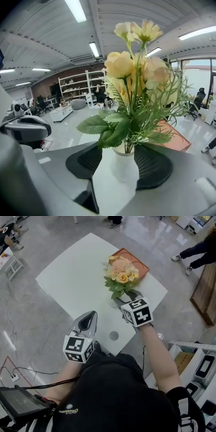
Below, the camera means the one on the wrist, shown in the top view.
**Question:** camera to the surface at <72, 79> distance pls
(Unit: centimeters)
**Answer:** 387.4 centimeters

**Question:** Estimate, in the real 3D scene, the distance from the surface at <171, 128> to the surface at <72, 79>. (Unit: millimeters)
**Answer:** 4938 millimeters

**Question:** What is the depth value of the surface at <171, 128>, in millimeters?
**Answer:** 240 millimeters

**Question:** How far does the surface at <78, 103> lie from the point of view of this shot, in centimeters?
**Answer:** 332.3 centimeters

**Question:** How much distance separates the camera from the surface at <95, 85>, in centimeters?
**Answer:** 402.3 centimeters

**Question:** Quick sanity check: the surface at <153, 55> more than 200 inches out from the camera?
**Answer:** no

